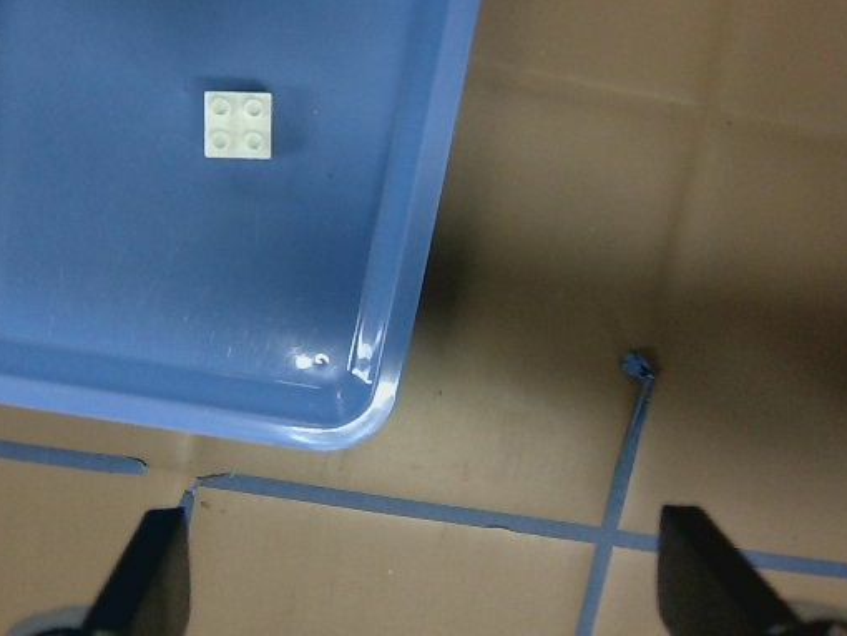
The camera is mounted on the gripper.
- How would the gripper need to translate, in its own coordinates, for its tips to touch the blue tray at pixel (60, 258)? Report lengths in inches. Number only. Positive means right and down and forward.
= -7, -1, 9
